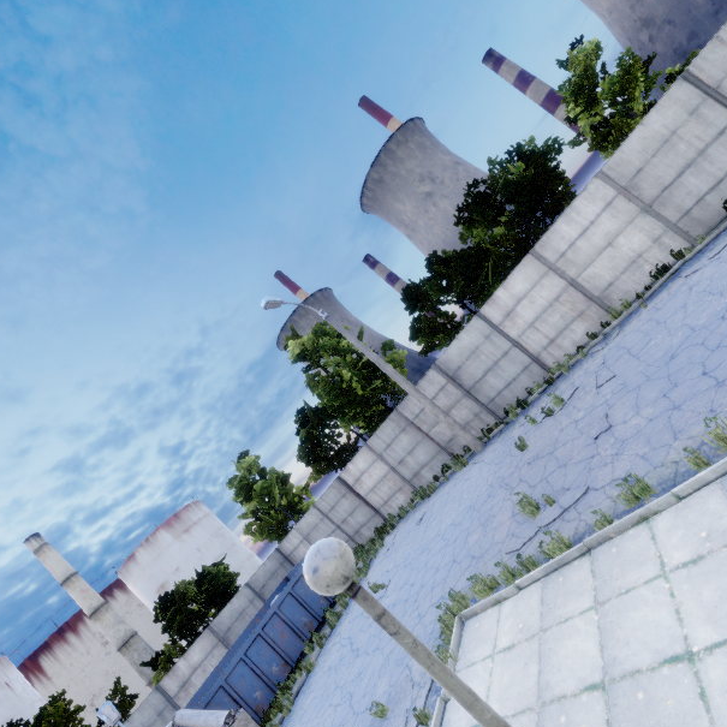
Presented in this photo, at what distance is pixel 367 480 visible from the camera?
20.2 m

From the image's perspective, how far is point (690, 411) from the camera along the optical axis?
244 inches

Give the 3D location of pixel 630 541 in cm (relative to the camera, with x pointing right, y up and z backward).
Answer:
(374, -249, -526)

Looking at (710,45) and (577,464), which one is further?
(710,45)

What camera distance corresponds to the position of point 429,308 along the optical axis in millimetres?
19254

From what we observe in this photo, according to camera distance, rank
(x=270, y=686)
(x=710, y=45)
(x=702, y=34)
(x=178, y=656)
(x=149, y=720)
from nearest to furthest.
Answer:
(x=710, y=45) < (x=270, y=686) < (x=149, y=720) < (x=178, y=656) < (x=702, y=34)

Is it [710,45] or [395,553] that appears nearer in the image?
[710,45]

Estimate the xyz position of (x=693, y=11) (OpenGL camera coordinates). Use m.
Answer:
(51.56, 54.80, -59.55)

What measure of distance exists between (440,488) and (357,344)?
7247 millimetres

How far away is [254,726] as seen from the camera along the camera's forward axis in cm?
1078

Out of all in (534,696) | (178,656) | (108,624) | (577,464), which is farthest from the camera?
(108,624)

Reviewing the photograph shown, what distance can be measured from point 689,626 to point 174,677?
883 inches

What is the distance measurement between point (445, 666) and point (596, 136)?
62.2 ft

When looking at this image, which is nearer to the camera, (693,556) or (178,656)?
(693,556)

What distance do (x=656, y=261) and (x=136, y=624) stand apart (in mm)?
93104

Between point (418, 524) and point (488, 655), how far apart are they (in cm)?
940

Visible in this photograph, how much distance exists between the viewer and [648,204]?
38.7 feet

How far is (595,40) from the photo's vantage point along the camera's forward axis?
14.8m

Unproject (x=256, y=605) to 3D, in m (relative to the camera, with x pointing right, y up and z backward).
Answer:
(-6.14, -13.96, -22.14)

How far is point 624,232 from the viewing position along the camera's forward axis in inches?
485

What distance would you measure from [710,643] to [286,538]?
79.2 ft

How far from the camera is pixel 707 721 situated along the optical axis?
311 cm

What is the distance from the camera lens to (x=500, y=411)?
15.9 metres
